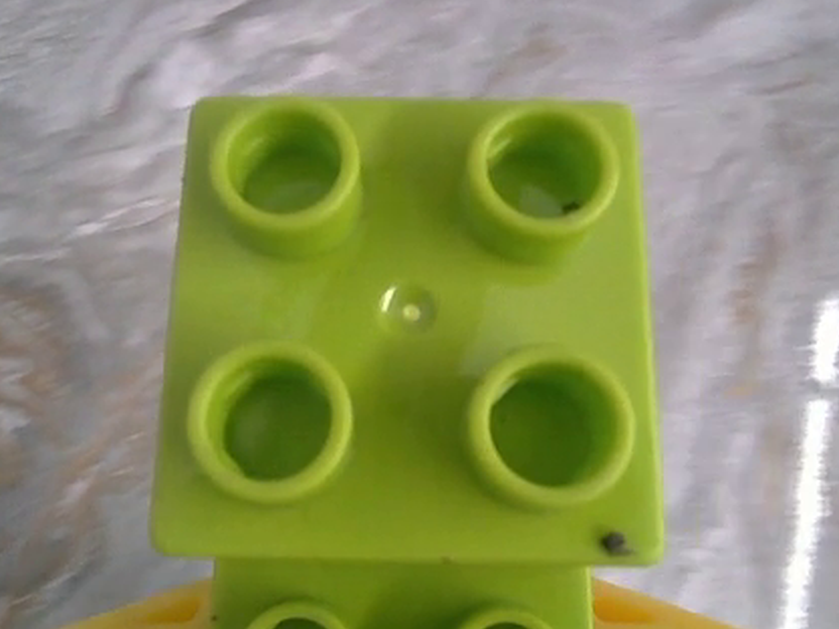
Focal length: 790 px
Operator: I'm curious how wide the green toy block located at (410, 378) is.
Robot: 3.2 cm
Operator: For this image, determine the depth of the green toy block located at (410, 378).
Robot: 5.2 cm
